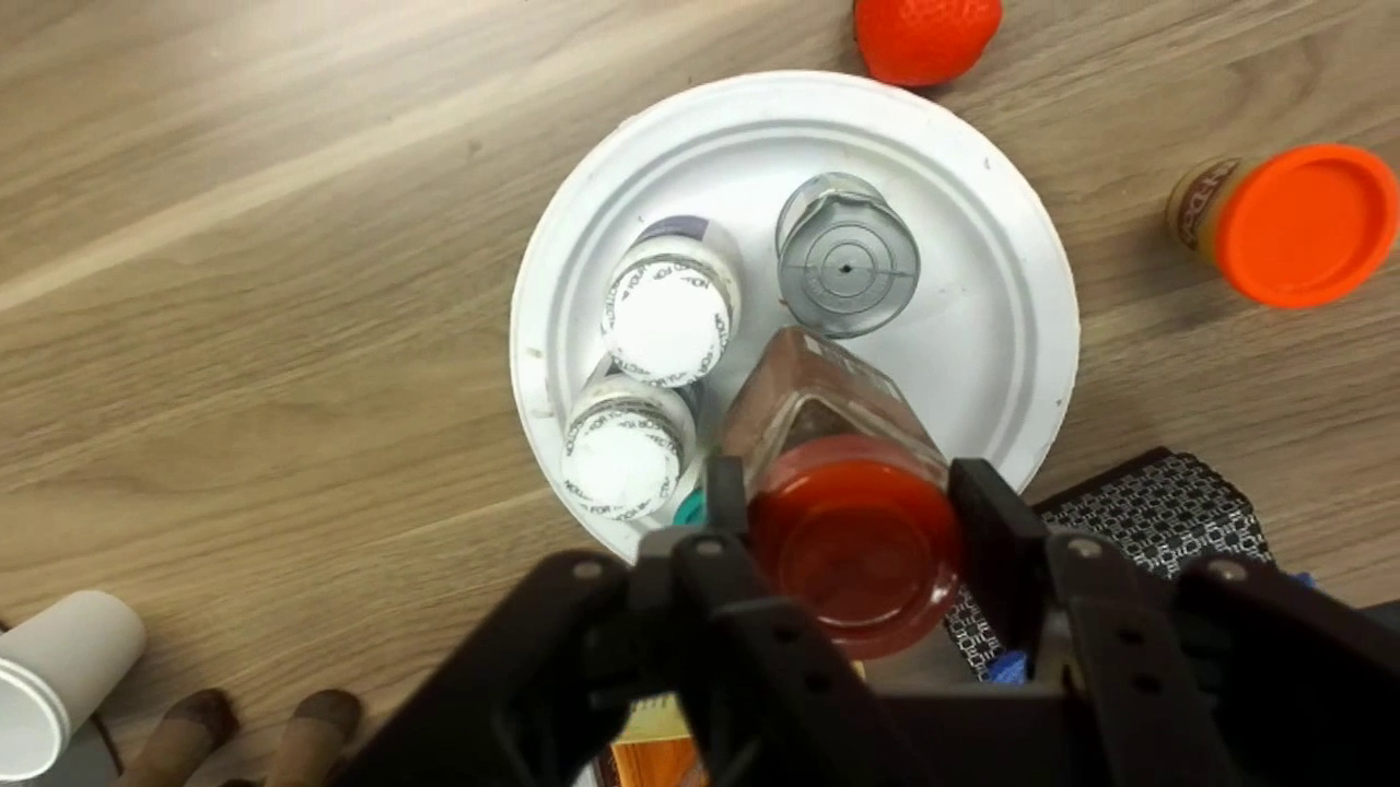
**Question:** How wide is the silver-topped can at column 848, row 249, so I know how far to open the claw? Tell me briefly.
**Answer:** 4.3 centimeters or so.

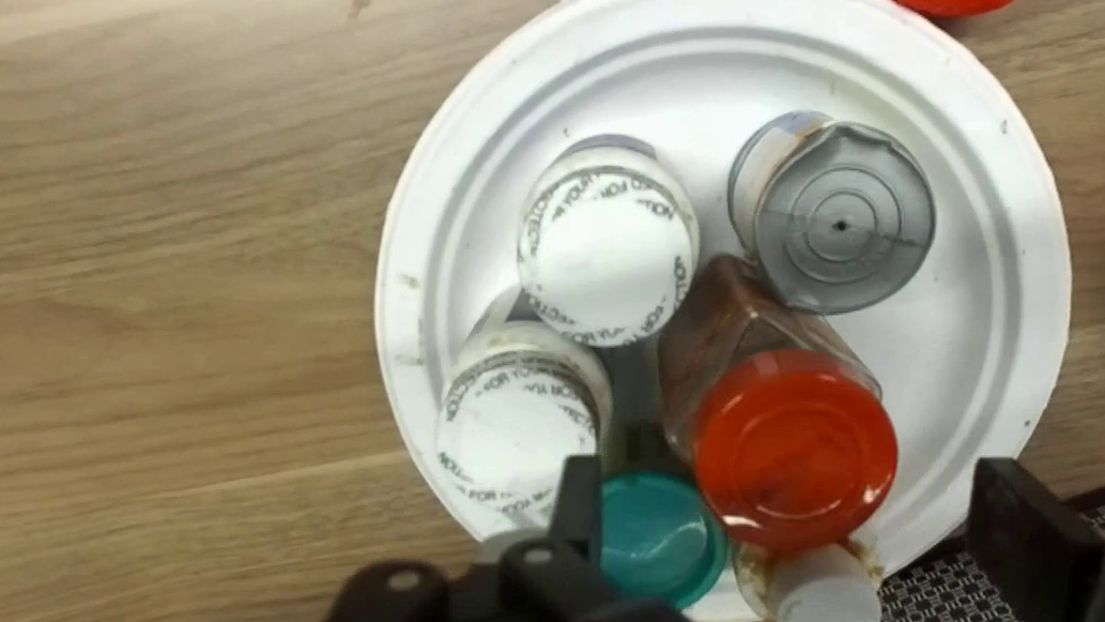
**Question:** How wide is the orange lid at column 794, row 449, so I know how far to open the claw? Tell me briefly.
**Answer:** 4.3 centimeters or so.

